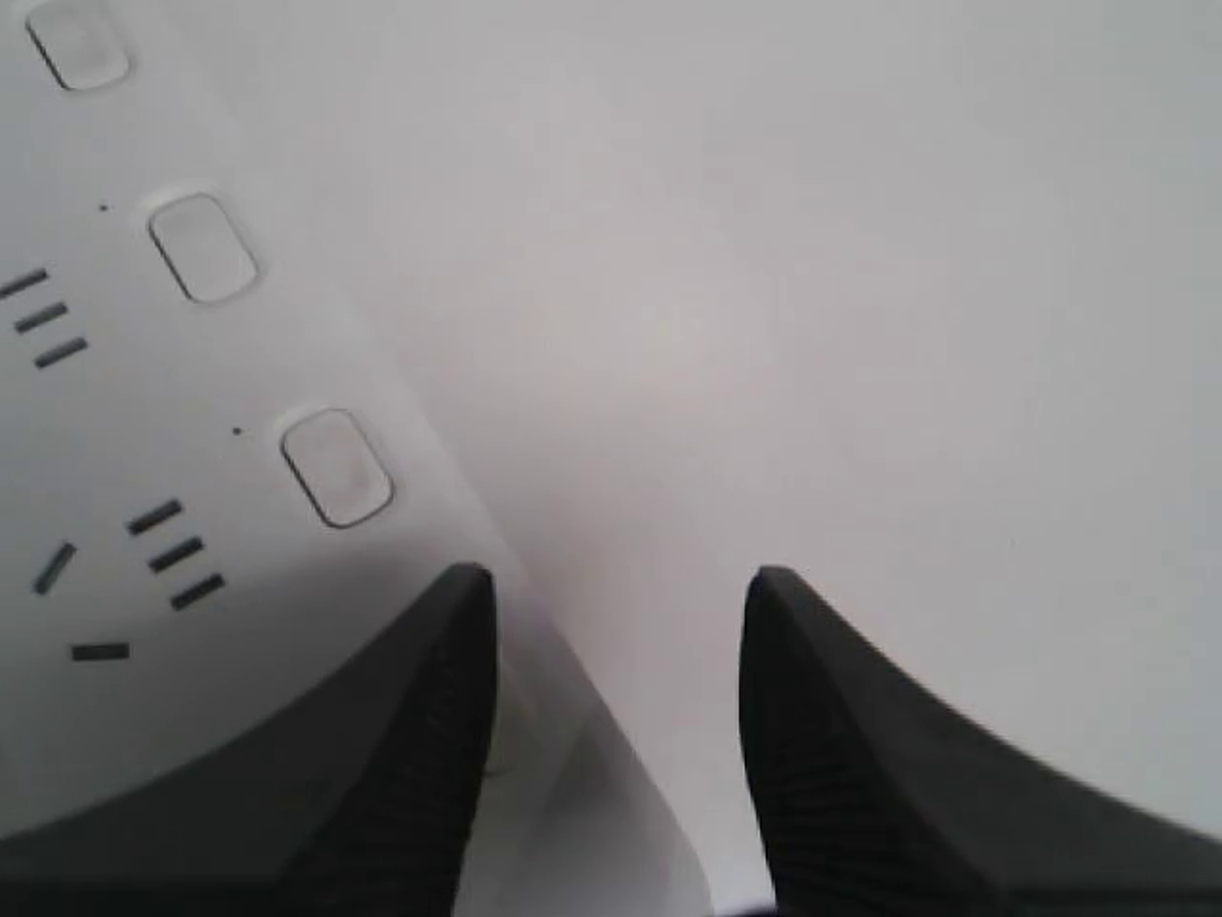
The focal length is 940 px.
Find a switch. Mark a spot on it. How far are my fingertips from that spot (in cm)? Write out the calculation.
Where the fingertips would meet: at (621, 683), depth ≈ 12.0 cm
Switch: at (333, 459), depth ≈ 14.4 cm
Ahead = object depth − fingertip depth = 14.4 − 12.0 = 2.4 cm
Right of the fingertips ≈ -4.4 cm
Down from the fingertips ≈ -2.7 cm
Straight-line distance = √(ahead² + right² + down²) = √(2.4² + (-4.4)² + (-2.7)²) = 5.7 cm
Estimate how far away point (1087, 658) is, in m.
0.19
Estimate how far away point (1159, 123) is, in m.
0.23
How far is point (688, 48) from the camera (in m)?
0.21
